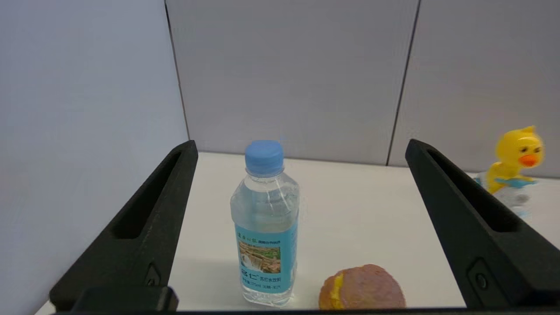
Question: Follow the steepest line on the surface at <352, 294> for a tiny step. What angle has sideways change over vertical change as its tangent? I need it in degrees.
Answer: About 59°

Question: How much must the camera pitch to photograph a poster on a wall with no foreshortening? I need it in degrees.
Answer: About 29°

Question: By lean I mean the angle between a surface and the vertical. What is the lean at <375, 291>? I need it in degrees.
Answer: About 78°

